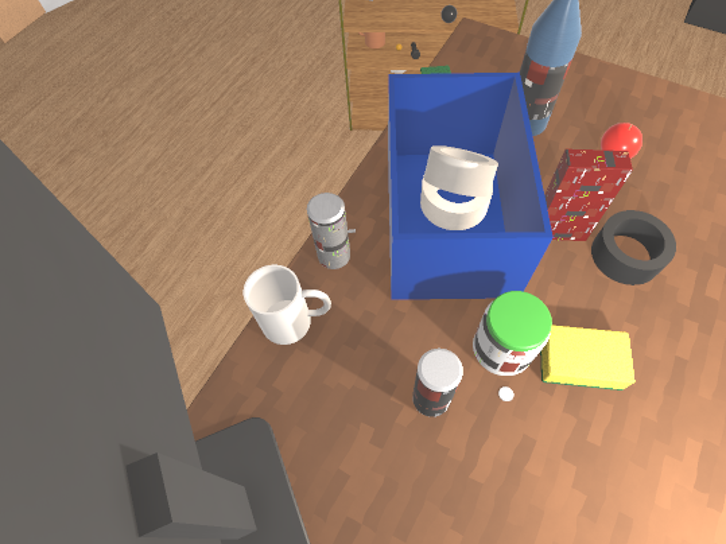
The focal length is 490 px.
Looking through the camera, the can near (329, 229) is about 69cm away.
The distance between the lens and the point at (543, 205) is 63cm.
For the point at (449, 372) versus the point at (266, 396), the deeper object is the point at (266, 396).
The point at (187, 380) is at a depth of 163cm.
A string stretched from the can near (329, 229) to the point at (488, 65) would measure 57cm.
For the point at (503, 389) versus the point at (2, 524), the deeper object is the point at (503, 389).
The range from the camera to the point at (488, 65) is 101cm.
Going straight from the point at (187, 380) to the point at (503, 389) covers 124cm.
